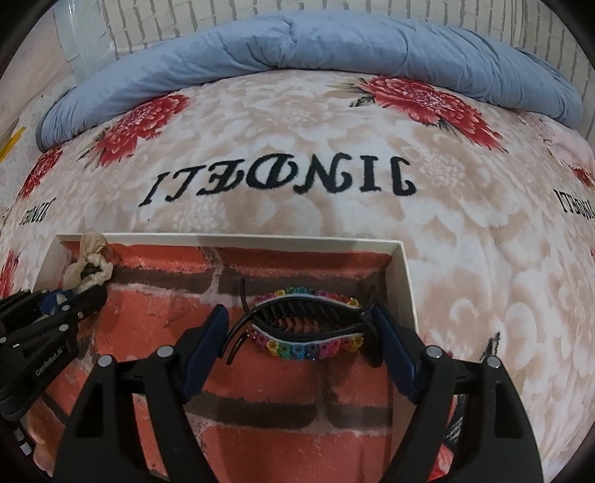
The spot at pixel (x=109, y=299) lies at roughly 138 mm from the camera.
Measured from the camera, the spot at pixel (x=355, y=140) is 225 mm away.
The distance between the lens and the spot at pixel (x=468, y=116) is 280 mm.
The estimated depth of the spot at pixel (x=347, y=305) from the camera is 108 mm.
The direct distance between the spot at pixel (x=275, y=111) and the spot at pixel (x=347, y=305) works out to 271 mm.
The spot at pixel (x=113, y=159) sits 265 mm from the camera.
